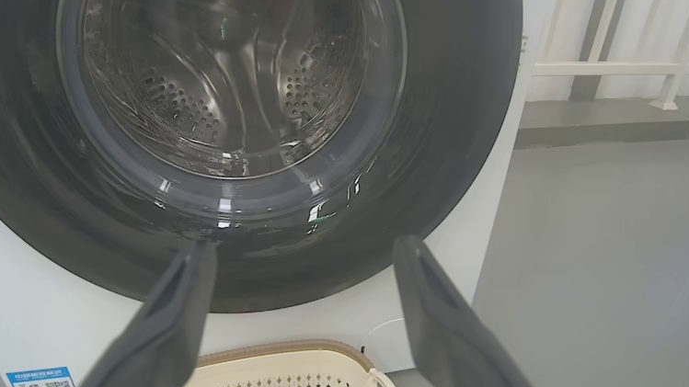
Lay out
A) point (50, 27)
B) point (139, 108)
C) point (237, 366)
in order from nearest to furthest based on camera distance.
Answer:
1. point (50, 27)
2. point (139, 108)
3. point (237, 366)

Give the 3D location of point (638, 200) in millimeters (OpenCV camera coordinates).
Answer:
(730, 18, 1173)

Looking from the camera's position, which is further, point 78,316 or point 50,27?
point 78,316

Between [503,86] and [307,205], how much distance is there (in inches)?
8.51

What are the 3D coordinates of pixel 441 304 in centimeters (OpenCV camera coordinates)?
(1.8, 2.0, 8.6)

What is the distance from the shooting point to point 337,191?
46.8cm

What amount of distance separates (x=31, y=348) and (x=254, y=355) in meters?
0.24

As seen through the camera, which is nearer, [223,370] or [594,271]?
[223,370]

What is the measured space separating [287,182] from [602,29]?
4.523 ft

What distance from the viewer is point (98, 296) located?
0.45 m

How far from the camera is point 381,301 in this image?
0.56 meters

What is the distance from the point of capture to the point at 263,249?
448 mm

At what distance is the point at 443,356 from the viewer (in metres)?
0.08

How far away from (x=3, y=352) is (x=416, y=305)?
21.37 inches

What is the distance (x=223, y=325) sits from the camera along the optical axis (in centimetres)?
51.5

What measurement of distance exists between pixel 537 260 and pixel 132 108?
80.9 centimetres

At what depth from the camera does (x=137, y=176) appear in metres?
0.42

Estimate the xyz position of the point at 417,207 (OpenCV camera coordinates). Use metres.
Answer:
(0.071, 0.013, 0.456)

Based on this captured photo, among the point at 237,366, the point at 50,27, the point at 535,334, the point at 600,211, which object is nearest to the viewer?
the point at 50,27

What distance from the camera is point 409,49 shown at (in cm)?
39.6

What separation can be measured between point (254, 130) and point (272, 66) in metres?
0.07

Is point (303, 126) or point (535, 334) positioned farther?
point (535, 334)

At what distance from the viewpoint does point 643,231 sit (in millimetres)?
1054
